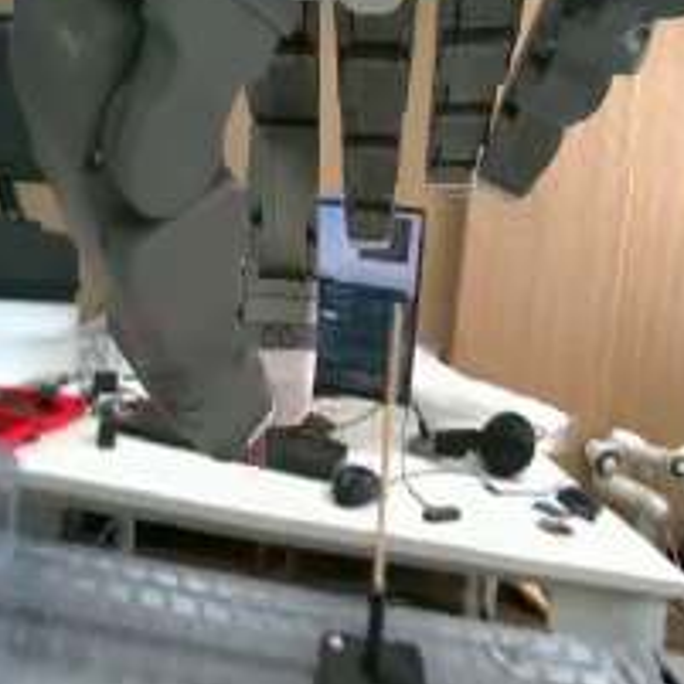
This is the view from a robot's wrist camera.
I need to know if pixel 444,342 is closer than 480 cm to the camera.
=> Yep.
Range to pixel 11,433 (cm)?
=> 72.5 cm.
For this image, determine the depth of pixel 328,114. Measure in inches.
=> 106.1 in.
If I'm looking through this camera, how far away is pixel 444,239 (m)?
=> 2.707 m.
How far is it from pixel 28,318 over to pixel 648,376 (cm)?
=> 286.7 cm.
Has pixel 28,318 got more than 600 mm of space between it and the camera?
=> Yep.
